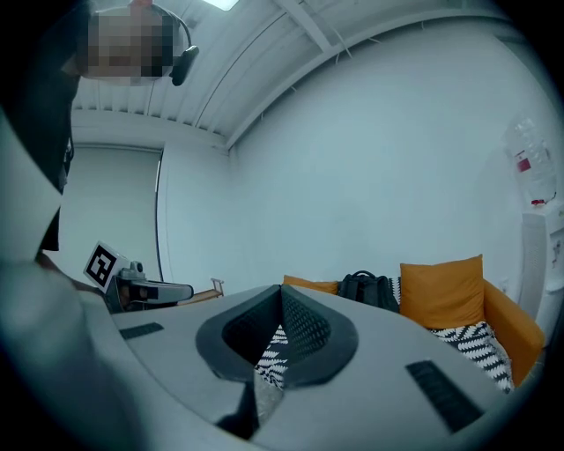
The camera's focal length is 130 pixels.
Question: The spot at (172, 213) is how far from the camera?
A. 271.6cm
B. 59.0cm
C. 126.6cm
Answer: C.

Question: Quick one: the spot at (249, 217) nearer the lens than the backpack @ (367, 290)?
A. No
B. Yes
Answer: A.

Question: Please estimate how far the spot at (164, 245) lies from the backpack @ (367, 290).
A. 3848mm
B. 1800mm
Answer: B.

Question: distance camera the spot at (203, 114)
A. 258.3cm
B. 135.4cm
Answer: B.

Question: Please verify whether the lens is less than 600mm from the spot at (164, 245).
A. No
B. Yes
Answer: A.

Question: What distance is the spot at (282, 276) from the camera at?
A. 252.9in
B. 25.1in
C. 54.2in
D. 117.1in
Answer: C.

